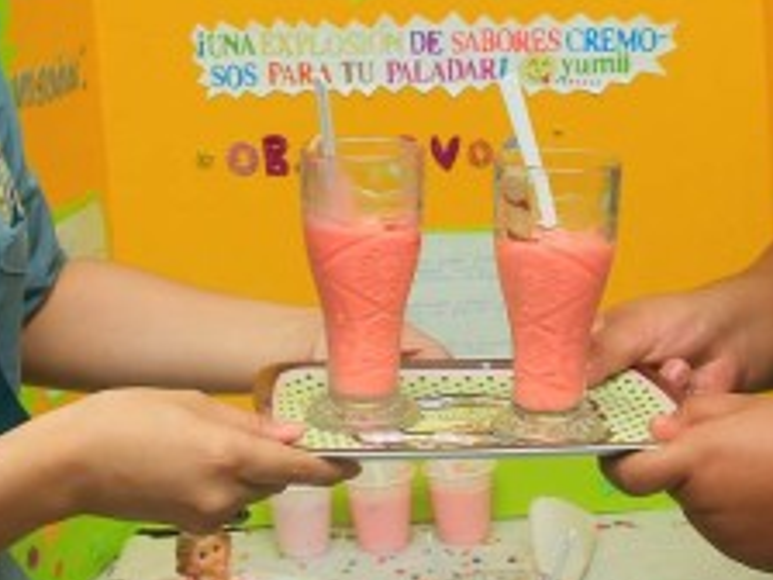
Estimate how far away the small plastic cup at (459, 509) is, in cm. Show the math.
Endpoints: (458, 460), (458, 548)
True span ≈ 11.8 cm
Apparent span = 548 - 460 = 88 px
Focal length ≈ 1960 px
Distance from the camera = focal length · true span / apparent span = 1960 · 11.8 / 88 = 262.8 cm
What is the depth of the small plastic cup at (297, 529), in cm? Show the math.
Endpoints: (301, 487), (301, 562)
True span ≈ 10.0 cm
Apparent span = 562 - 487 = 75 px
Distance from the camera = focal length · true span / apparent span = 1960 · 10.0 / 75 = 261.3 cm
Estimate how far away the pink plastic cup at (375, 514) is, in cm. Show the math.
Endpoints: (379, 460), (379, 556)
True span ≈ 12.7 cm
Apparent span = 556 - 460 = 96 px
Distance from the camera = focal length · true span / apparent span = 1960 · 12.7 / 96 = 259.3 cm
